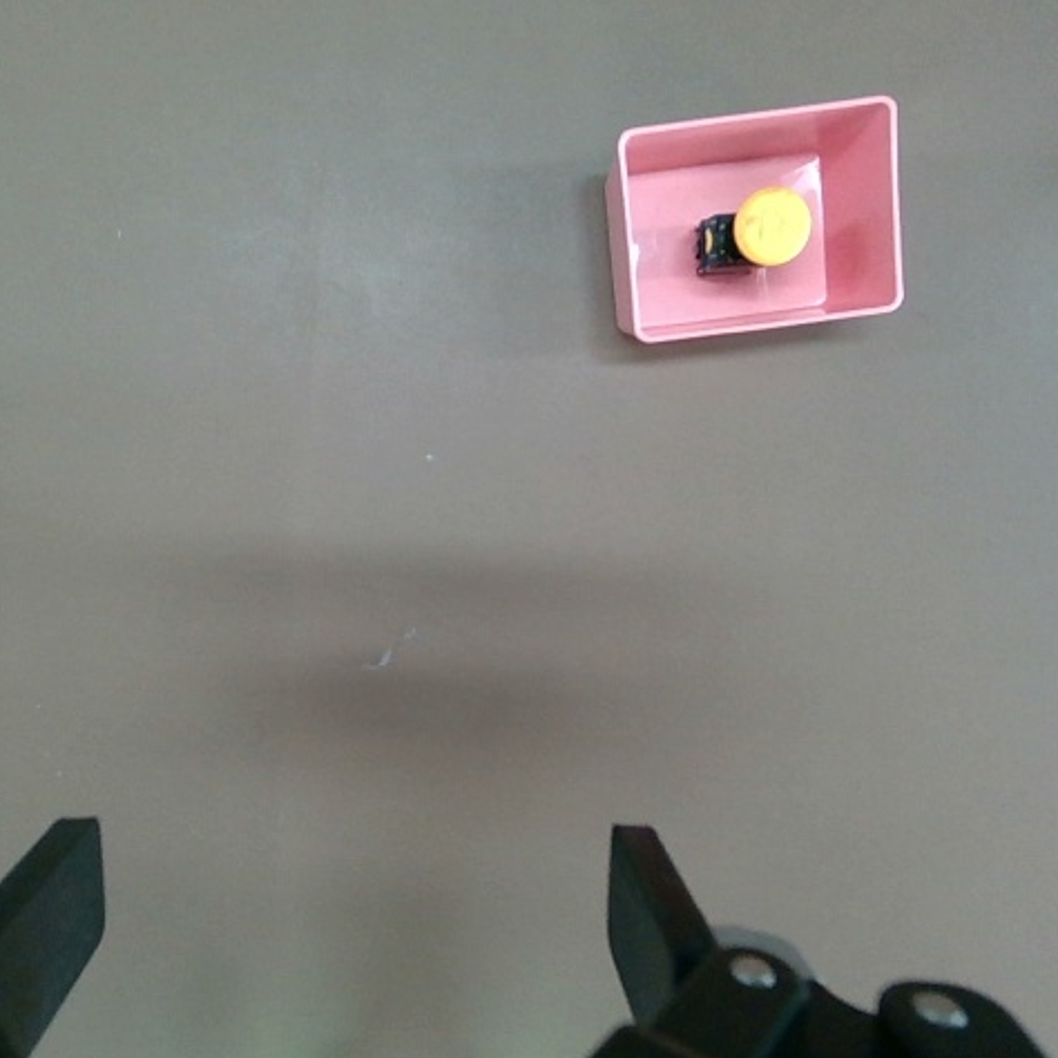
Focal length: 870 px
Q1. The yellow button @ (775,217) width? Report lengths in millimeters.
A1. roughly 39 millimeters

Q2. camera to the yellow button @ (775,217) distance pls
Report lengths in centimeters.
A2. 43.7 centimeters or so.

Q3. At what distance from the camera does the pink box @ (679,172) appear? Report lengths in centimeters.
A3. Its depth is about 50.9 centimeters.

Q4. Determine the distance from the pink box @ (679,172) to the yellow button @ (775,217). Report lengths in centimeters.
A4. The distance is about 9.3 centimeters.

